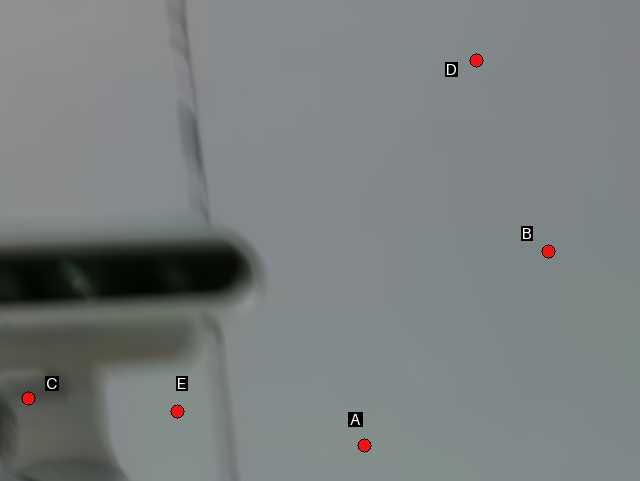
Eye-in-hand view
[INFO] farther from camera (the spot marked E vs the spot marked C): the spot marked E
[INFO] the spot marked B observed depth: 907 mm
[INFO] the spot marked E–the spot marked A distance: 113 mm
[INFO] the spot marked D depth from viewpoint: 898 mm
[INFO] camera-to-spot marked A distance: 887 mm
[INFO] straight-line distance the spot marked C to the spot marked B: 503 mm
